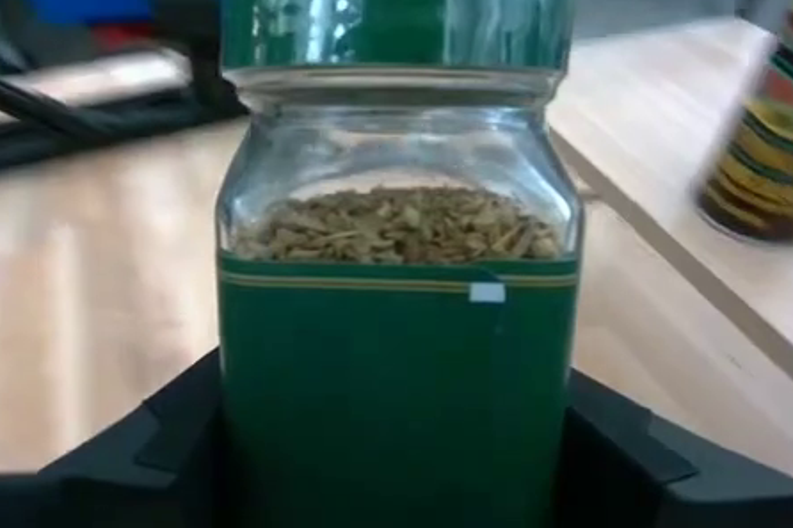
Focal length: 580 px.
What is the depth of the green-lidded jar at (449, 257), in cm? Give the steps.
Physical span ≈ 4.4 cm
Edges: (217, 257), (580, 257)
Apparent span = 580 − 217 = 363 px
Distance = focal length × physical span / apparent span = 580 × 4.4 / 363 = 7.0 cm
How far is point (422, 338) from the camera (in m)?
0.067
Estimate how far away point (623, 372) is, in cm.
36.4
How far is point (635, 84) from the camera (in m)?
0.328
